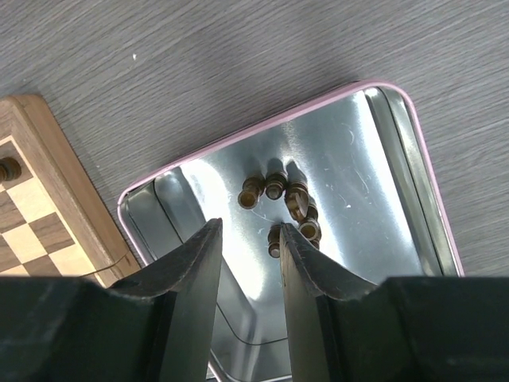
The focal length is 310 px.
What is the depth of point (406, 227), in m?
0.228
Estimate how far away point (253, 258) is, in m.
0.254
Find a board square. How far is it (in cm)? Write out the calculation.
Location: (48, 228)
Edge pixels: (42, 218), (61, 248)
Size in pixels = sqrt((61 - 42)**2 + (248 - 218)**2) = 36 px
True size ~ 2.8 cm
Depth = focal length * true size / size in pixels = 310 * 2.8 / 36 = 24.1 cm
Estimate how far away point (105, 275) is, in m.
0.252
